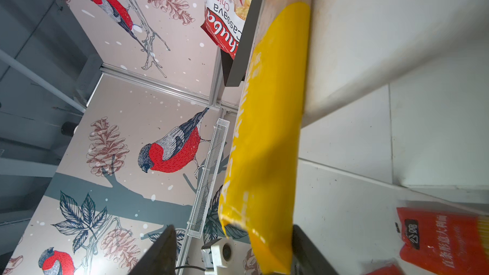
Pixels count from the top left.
Prompt: sideways offset the red spaghetti pack at (448, 240) vs gripper
Response: Compared with the fingertips, the red spaghetti pack at (448, 240) sits off to the side by 0.299m right.

Prompt: How far is the red spaghetti pack at (448, 240) in front of your fingers, counting only the direction they point?
Response: Measured along the approach axis, the fingertips are short of the red spaghetti pack at (448, 240) by 0.094m.

Prompt: Determine, in the wrist camera frame, whether the TCP must shift up or down to point straight at the red spaghetti pack at (448, 240).
Response: In this camera frame, the fingers aim at the red spaghetti pack at (448, 240) once they move down.

